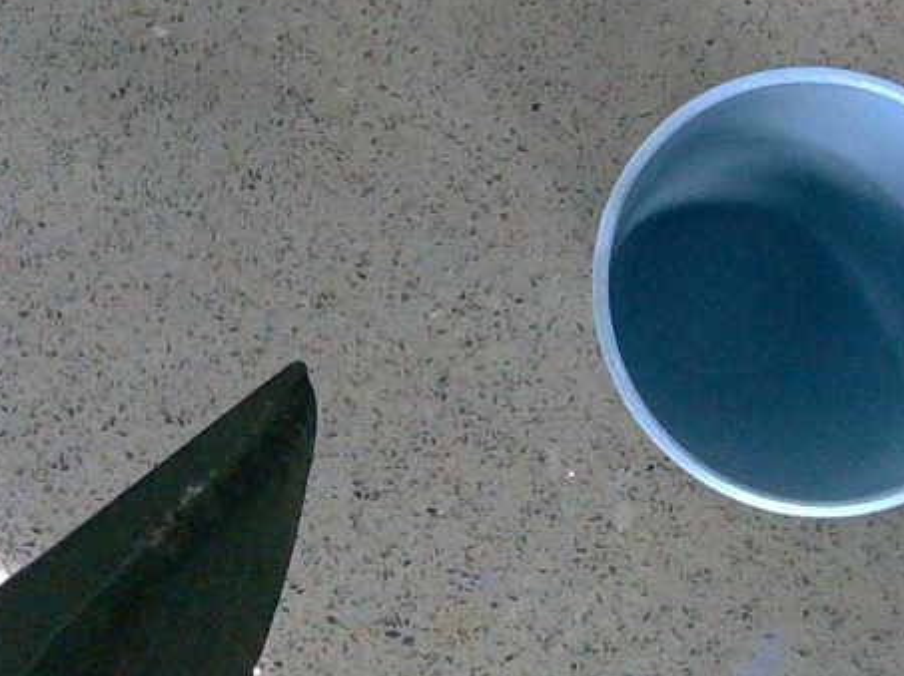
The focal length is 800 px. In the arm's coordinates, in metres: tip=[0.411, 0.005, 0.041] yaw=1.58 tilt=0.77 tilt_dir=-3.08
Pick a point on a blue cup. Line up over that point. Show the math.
Blue cup: at (815, 274)
Spot straight below the gripper: (619, 400)
Offset right in the picture ~ 0.062 m
Offset up in the picture ~ 0.041 m
Picture right, in the arm's axes = (cos(yaw), sin(yaw)) = (cos(1.58), sin(1.58)) = (-0.009, 1.000)
Picture up, in the arm's axes = (-sin(yaw), cos(yaw)) = (-1.000, -0.009)
Move = offset right * picture right + offset up * picture up = 0.062 * (-0.009, 1.000) + 0.041 * (-1.000, -0.009) = (-0.042, 0.062) m
New position = tip + move = (0.411, 0.005) + (-0.042, 0.062) = (0.369, 0.067) m
Length of the move = sqrt((-0.042)**2 + 0.062**2) = 0.075 m
Lined up before the move (within 0.02 m)? 0.075 >= 0.02, so no
